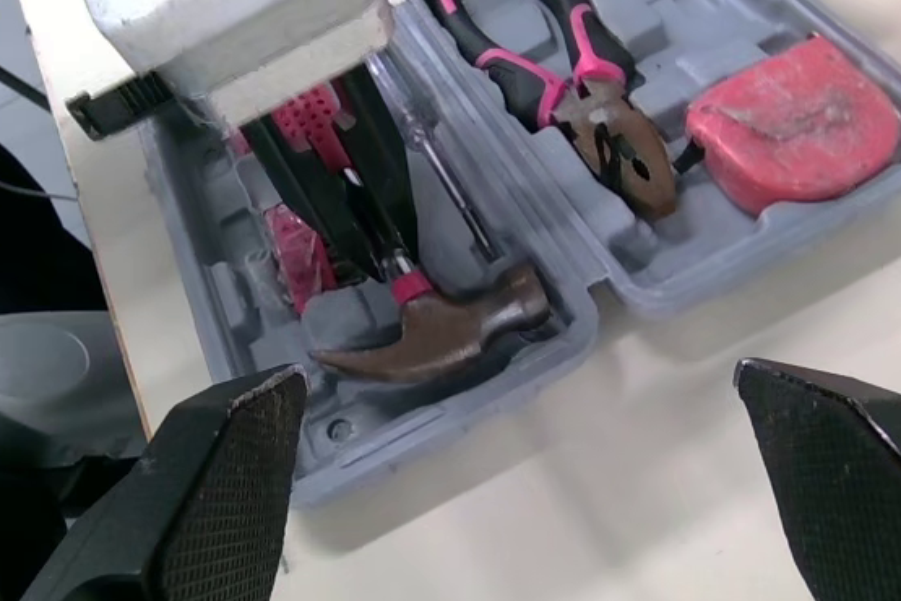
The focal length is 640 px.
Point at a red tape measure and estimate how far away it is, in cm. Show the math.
Position in the image: (791, 122)
Opposite edges: (714, 178), (875, 83)
Span in the image = √((875 - 714)² + (178 - 83)²) = 187 px
Actual span ≈ 6.0 cm
Depth = focal length × actual span / span in the image = 640 × 6.0 / 187 = 20.5 cm
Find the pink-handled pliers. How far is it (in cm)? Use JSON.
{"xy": [603, 109], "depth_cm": 22.7}
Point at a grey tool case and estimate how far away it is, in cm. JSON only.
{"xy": [432, 431], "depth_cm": 18.9}
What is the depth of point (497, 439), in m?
0.203
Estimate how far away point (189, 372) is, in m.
0.237
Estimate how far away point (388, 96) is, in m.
0.257
